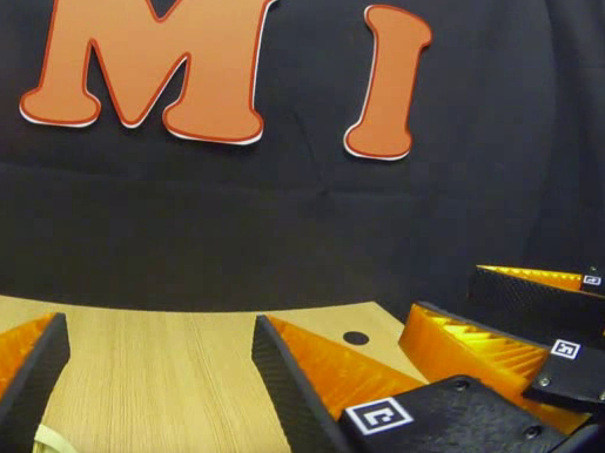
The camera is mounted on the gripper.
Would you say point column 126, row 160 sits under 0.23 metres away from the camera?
no
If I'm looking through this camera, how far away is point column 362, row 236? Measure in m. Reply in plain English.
I'd say 0.831 metres.
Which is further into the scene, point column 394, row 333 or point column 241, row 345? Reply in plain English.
Point column 394, row 333 sits farther back.
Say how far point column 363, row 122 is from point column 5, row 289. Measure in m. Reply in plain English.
Approximately 0.792 metres.
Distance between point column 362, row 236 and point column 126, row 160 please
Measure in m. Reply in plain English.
Roughly 0.525 metres.
